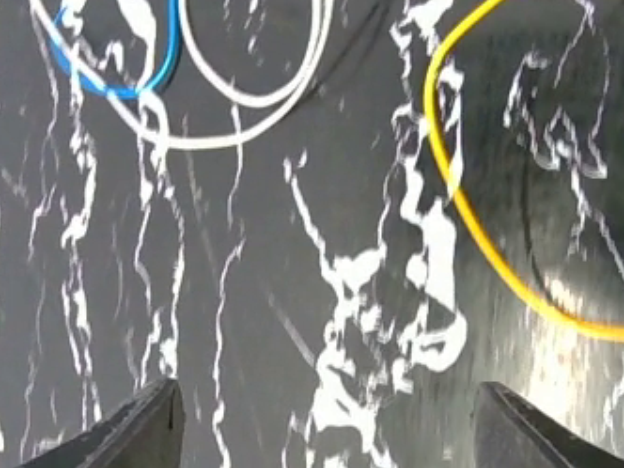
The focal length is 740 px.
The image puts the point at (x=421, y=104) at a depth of 8.9 in.
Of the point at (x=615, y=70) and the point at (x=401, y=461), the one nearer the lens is the point at (x=615, y=70).
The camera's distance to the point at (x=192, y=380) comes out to 12.1 in.
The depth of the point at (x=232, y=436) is 11.7 in.
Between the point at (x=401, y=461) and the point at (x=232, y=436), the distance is 3.3 in.
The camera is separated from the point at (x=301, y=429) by 10.6 in.
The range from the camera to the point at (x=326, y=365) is 10.2 in.
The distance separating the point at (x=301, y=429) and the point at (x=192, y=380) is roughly 2.4 in.
